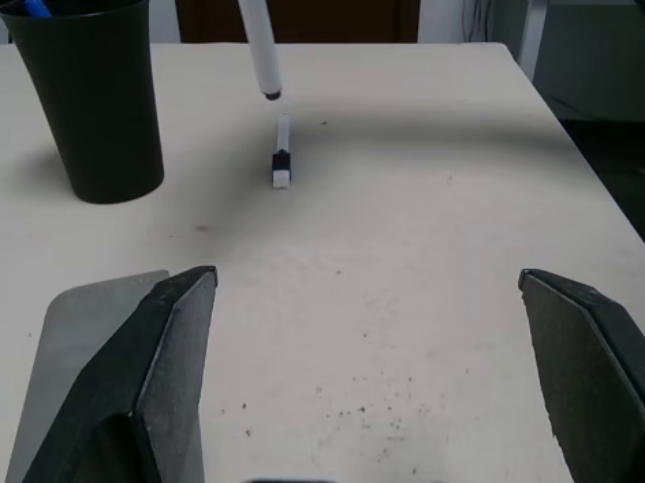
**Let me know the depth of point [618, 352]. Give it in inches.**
3.3 inches

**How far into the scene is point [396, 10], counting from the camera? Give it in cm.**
194.9 centimetres

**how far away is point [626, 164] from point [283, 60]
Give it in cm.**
173.5 centimetres

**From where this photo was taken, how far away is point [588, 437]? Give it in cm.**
8.8 centimetres

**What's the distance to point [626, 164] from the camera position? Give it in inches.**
74.7 inches

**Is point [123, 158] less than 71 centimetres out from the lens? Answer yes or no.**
yes

